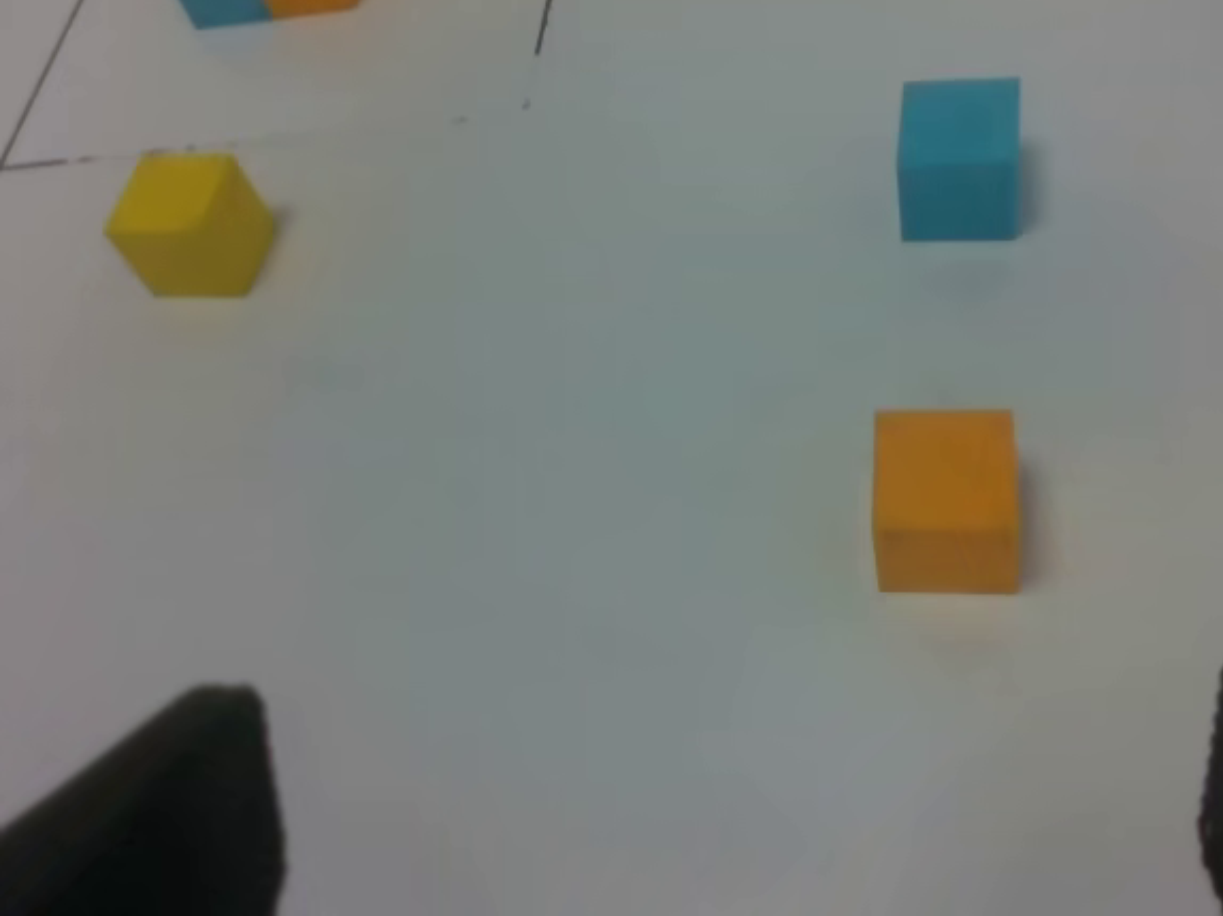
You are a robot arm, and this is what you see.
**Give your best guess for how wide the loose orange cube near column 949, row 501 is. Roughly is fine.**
4cm

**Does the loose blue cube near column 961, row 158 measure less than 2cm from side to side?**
no

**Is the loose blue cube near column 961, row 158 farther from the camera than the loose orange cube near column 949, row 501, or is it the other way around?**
the loose blue cube

